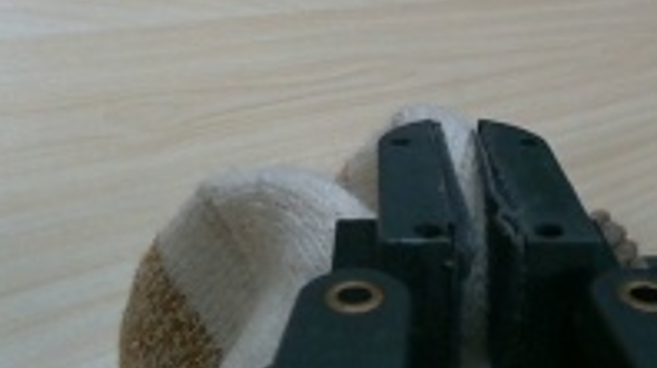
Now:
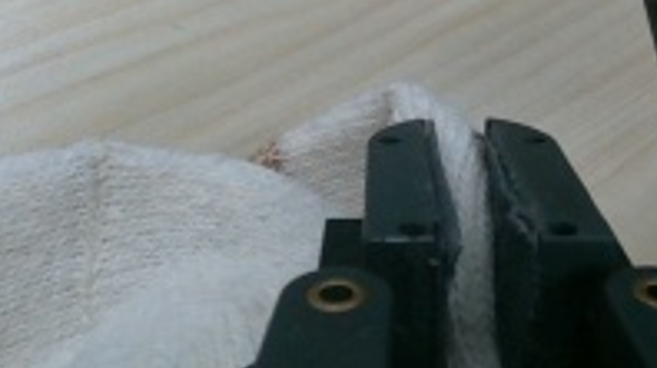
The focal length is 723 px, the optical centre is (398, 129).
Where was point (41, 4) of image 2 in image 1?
[302, 162]
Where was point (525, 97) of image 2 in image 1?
hidden
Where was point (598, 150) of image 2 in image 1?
hidden
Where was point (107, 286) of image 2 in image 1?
hidden
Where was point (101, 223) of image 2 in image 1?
hidden
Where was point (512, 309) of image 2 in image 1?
on the gripper
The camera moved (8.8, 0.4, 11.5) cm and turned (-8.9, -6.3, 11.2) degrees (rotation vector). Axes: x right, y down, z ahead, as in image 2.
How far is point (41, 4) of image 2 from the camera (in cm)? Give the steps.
Same point in image 1: (302, 162)
Lens distortion: small
Without the rotation = (302, 162) rotated by (8.9, 6.3, -11.2) degrees = (379, 60)
Shift in x = 379 - 41 = 338 px
Pixels from centre = 379 - 398 = -19 px
Depth = (focal length * move right - pixels from centre * move ahead) / shift = (723 * 8.8 - (-19) * 11.5) / 338 = (6362.4 - (-218.5)) / 338 = 6580.9 / 338 = 19.5 cm
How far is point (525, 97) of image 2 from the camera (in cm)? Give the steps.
Same point in image 1: hidden, so can't triangulate
Depth by eye: about 21.2 cm
